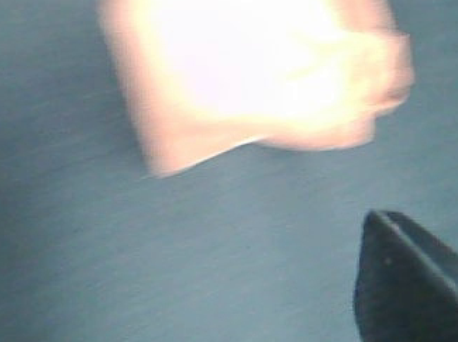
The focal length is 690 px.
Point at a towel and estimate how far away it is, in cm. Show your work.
Position in the image: (260, 68)
Edges: (120, 85), (407, 40)
Apparent size = sqrt((407 - 120)^2 + (85 - 40)^2) = 291 px
Real size: about 20.5 cm
Depth = focal length * real size / apparent size = 690 * 20.5 / 291 = 48.6 cm
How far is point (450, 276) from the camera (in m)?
0.094
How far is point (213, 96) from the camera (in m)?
0.446
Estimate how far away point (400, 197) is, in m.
0.463
